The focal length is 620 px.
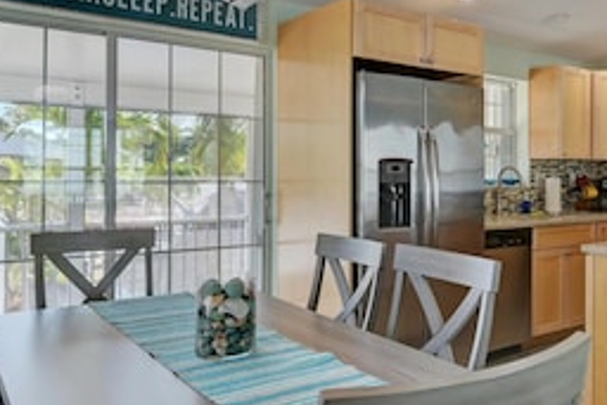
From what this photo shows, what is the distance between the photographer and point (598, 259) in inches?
107

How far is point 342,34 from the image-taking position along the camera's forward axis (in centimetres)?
340

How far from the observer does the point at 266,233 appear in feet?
12.5

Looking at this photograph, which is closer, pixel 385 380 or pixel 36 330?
pixel 385 380

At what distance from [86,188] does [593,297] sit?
2.56 meters

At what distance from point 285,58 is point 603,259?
2.15 metres

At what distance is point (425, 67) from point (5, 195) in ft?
7.61

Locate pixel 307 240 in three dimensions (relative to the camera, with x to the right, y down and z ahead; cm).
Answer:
(5, 21, 366)

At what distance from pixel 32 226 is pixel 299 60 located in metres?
1.64

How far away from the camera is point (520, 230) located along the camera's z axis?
13.6ft

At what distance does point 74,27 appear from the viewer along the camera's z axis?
10.7 ft

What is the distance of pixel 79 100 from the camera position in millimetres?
3334

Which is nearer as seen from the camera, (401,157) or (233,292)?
(233,292)

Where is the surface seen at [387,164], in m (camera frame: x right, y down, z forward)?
(0.51, -0.22, 3.51)

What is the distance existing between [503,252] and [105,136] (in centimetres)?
254

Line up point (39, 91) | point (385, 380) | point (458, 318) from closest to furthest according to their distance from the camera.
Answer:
1. point (385, 380)
2. point (458, 318)
3. point (39, 91)

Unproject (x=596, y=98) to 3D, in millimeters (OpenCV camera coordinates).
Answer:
(2569, -913, 5047)

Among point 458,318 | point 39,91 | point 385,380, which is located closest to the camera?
point 385,380

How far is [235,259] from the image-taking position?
12.4 ft

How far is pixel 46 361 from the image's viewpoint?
5.72 ft

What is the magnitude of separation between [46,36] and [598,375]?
3122 millimetres

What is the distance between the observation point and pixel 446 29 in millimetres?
3752

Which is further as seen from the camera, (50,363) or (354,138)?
(354,138)
